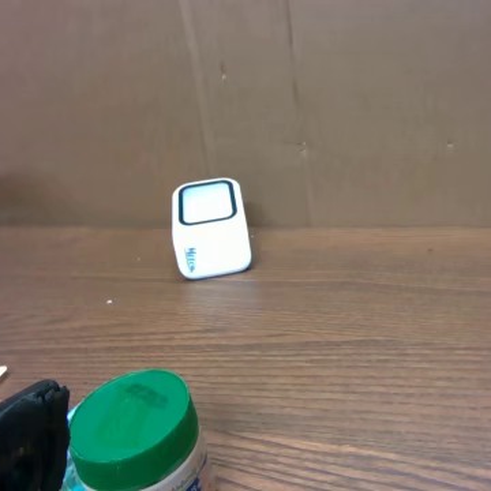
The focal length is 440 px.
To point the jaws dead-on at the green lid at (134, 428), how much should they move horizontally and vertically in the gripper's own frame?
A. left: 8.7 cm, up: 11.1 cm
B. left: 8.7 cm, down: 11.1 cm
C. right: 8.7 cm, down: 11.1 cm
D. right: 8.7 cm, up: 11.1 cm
B
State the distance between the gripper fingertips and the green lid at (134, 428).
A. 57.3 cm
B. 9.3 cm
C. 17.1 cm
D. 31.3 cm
C
